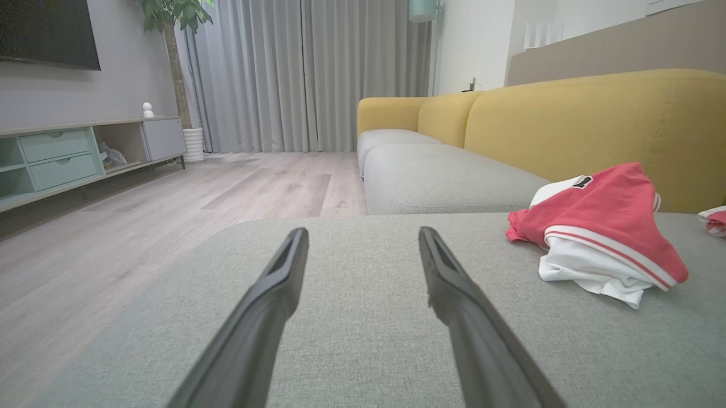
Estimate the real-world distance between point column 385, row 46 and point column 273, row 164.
2097 mm.
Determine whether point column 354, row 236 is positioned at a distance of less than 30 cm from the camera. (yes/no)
No.
